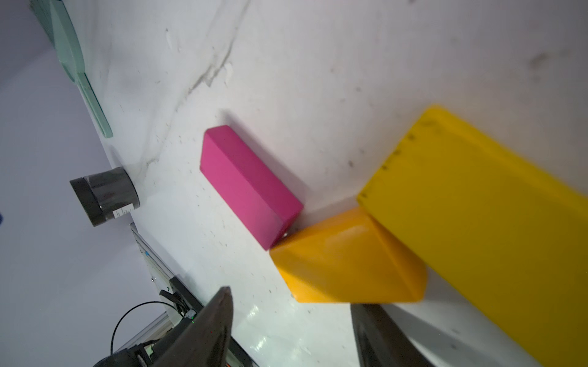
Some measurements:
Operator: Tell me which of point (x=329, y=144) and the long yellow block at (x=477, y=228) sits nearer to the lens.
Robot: The long yellow block at (x=477, y=228), by the look of it.
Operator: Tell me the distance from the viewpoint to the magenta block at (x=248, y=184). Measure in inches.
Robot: Estimated at 3.7 in.
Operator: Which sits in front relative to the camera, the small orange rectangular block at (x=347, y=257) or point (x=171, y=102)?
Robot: I'd say the small orange rectangular block at (x=347, y=257).
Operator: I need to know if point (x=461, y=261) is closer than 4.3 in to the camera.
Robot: Yep
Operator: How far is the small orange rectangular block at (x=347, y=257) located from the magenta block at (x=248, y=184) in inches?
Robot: They're about 2.0 in apart.
